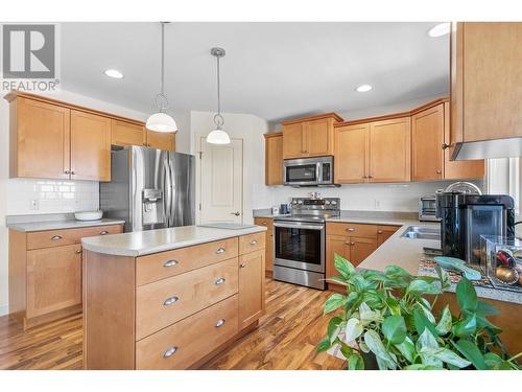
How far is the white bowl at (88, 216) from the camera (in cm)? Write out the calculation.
Opposite edges: (74, 217), (103, 215)
Actual span ≈ 33.1 cm
Span in pixels = √((103 - 74)² + (217 - 215)²) = 29 px
Focal length ≈ 250 px
Distance = focal length · actual span / span in pixels = 250 · 33.1 / 29 = 285.3 cm
